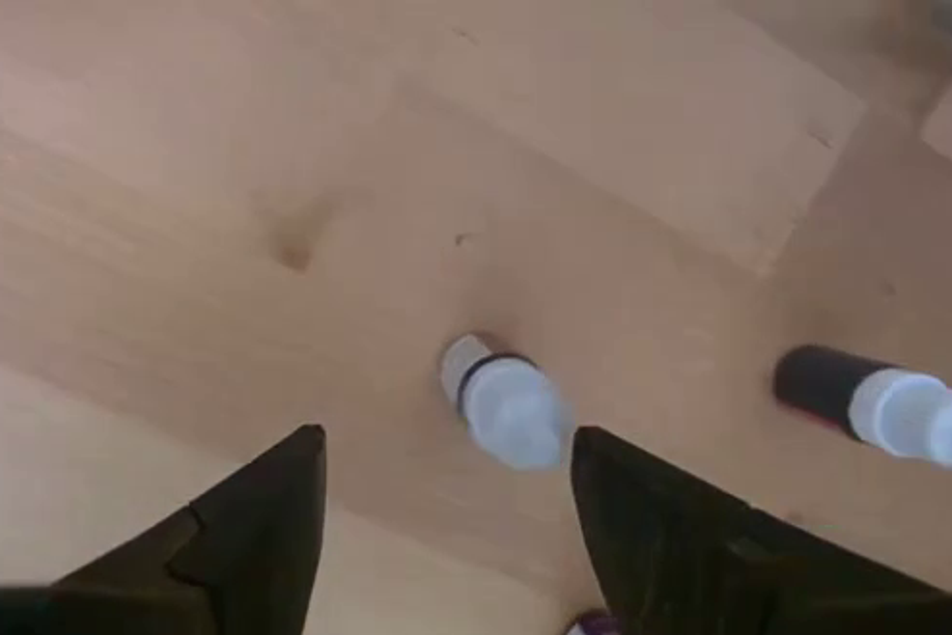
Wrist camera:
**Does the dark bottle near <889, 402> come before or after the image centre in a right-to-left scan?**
Before

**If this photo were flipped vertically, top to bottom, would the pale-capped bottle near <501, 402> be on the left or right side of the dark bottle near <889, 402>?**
Left

